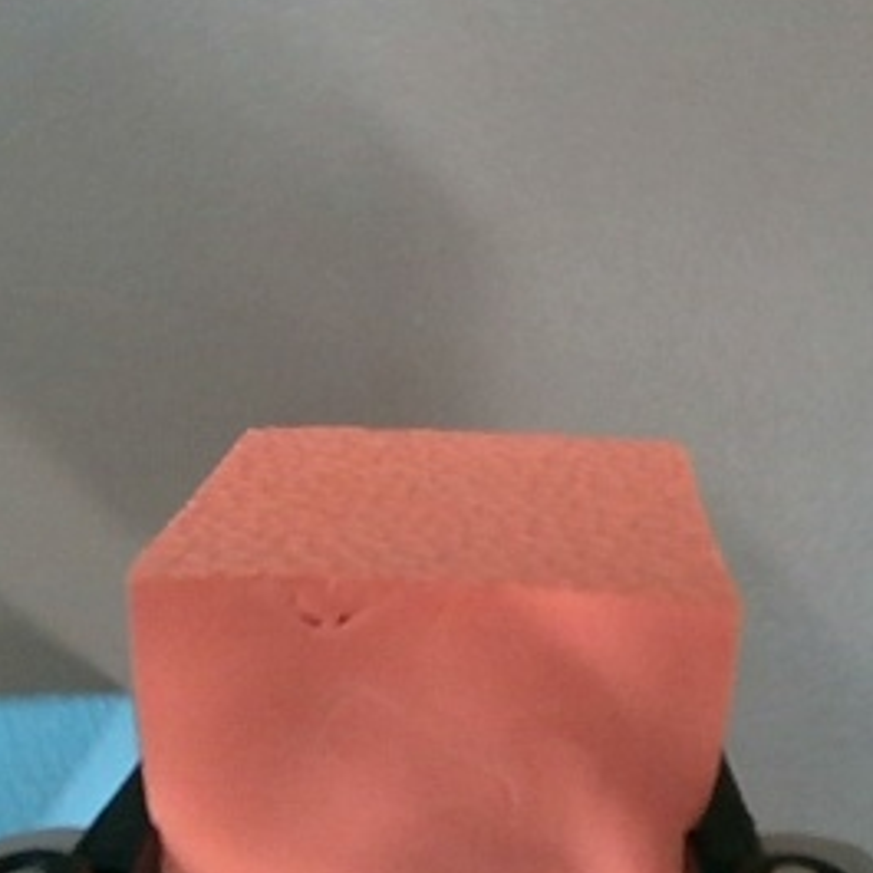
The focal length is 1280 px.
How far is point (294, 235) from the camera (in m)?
0.24
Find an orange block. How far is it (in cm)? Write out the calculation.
Pixel: (433, 660)
Opposite edges: (146, 767), (716, 767)
Size in the image = 716 - 146 = 570 px
Physical size: about 5.6 cm
Distance = focal length * physical size / size in the image = 1280 * 5.6 / 570 = 12.6 cm
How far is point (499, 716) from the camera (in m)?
0.12
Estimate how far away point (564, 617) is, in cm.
12.1
